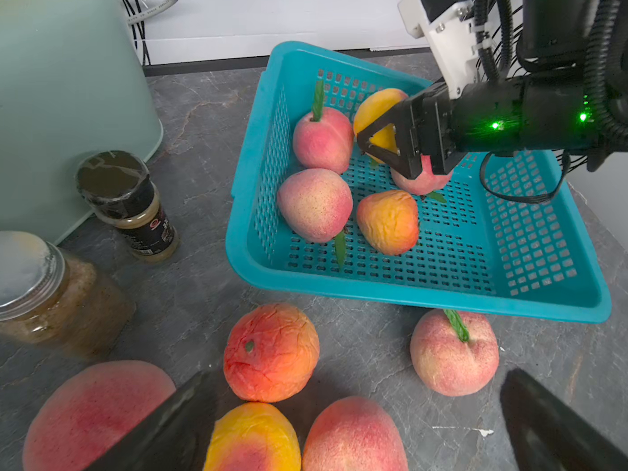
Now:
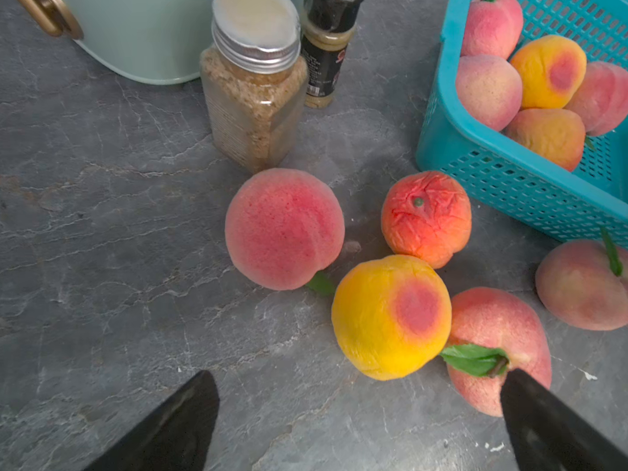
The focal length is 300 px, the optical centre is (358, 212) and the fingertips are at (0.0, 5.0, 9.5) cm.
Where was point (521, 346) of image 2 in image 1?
[364, 468]
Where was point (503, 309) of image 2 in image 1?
[343, 433]
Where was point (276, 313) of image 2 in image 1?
out of view
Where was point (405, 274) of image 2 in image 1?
[231, 439]
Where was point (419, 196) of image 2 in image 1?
[249, 340]
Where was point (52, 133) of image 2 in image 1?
out of view
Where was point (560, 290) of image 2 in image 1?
[422, 368]
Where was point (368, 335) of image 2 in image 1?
out of view
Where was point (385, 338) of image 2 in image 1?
out of view
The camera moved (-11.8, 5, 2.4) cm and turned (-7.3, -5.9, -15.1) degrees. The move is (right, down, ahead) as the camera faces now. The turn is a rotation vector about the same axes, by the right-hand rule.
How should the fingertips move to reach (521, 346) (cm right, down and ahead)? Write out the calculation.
In image 1: (364, 468)
Lens distortion: small
With the camera's turn undone = (364, 468) rotated by (7.3, 5.9, 15.1) degrees = (337, 405)
Parallax in x = 337 − 521 = -184 px
Pixels from centre = 337 − 358 = -21 px
Depth = (focal length × move right − pixels from centre × move ahead) / parallax = (300 × (-11.8) − (-21) × 2.4) / (-184) = (-3540 − (-50.4)) / (-184) = -3489.6 / (-184) = 19.0 cm
Right of the camera ≈ 10.3 cm
Down from the camera ≈ 7.9 cm
From the fingertips = (right, down, depth) − fingertips = (10.3, 7.9, 19.0) − (0.0, 5.0, 9.5) = (10.3, 2.9, 9.5) cm
If I closed now, would that point be between the fingertips? no
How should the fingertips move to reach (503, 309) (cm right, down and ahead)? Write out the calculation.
In image 1: (343, 433)
Lens distortion: small
With the camera's turn undone = (343, 433) rotated by (7.3, 5.9, 15.1) degrees = (326, 371)
Parallax in x = 326 − 503 = -177 px
Pixels from centre = 326 − 358 = -32 px
Depth = (focal length × move right − pixels from centre × move ahead) / parallax = (300 × (-11.8) − (-32) × 2.4) / (-177) = (-3540 − (-76.8)) / (-177) = -3463.2 / (-177) = 19.6 cm
Right of the camera ≈ 9.4 cm
Down from the camera ≈ 5.9 cm
From the fingertips = (right, down, depth) − fingertips = (9.4, 5.9, 19.6) − (0.0, 5.0, 9.5) = (9.4, 0.9, 10.1) cm
If I closed now, would that point be between the fingertips? no
